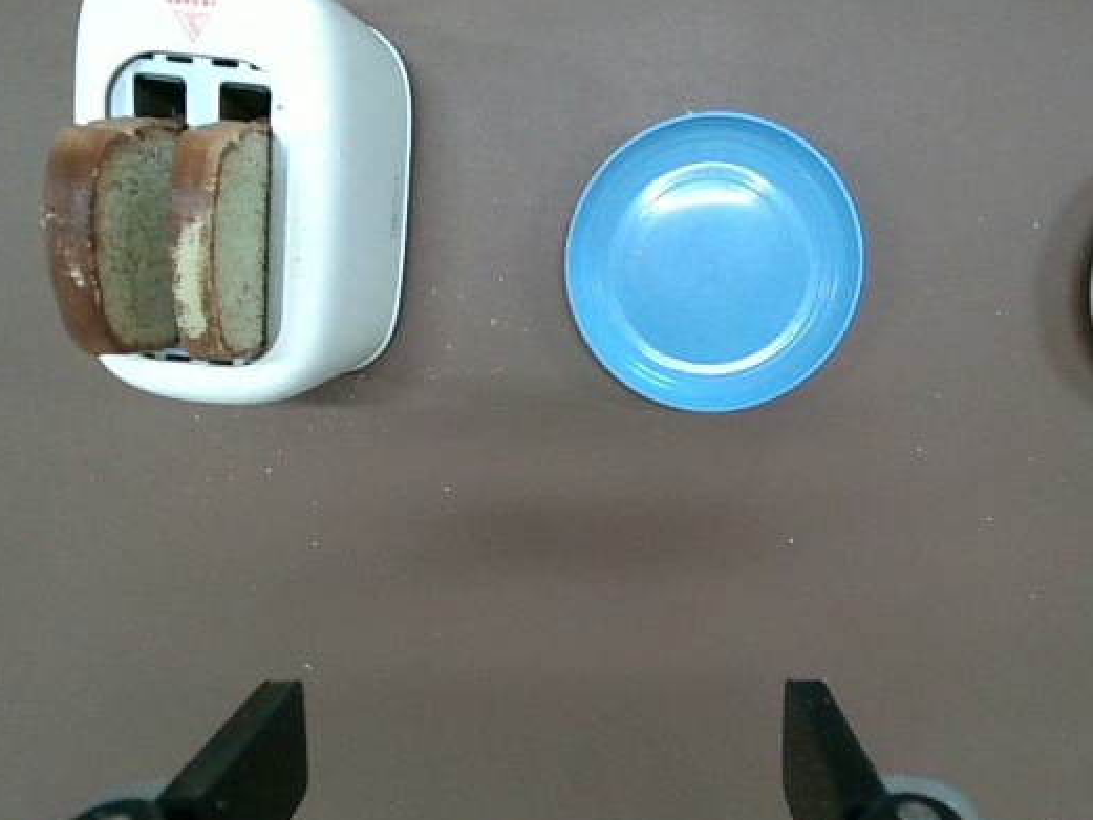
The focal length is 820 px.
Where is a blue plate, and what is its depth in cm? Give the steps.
Location: (714, 235)
Edges: (713, 114), (713, 410)
Size in the image = 410 - 114 = 296 px
Actual size ≈ 19.5 cm
Depth = focal length × actual size / size in the image = 820 × 19.5 / 296 = 54.0 cm
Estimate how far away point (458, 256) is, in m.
0.56
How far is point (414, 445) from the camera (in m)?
0.59
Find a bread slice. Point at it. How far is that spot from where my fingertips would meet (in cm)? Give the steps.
Where the fingertips would meet: at (548, 698), depth ≈ 16.4 cm
Bread slice: at (110, 166), depth ≈ 33.8 cm
Forward = object depth - fingertip depth = 33.8 - 16.4 = 17.4 cm
Right of the fingertips ≈ -19.5 cm
Down from the fingertips ≈ -15.7 cm
Distance = √(forward² + right² + down²) = √(17.4² + (-19.5)² + (-15.7)²) = 30.5 cm
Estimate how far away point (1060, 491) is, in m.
0.59
